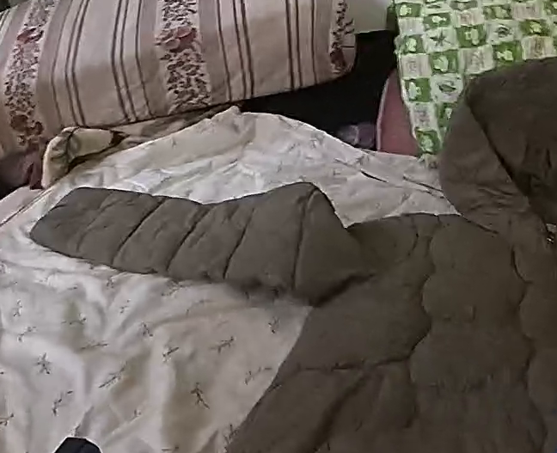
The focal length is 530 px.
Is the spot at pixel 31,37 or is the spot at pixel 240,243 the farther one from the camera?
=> I think the spot at pixel 31,37.
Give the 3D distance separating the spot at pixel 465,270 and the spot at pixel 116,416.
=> Just about 14.6 inches.
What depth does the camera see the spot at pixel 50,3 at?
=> Its depth is about 35.5 inches.
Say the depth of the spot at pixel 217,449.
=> Close to 13.7 inches.
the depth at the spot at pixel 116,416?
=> It's 14.4 inches away.
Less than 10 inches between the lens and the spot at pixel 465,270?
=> no
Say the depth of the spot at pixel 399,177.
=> Maybe 30.6 inches.
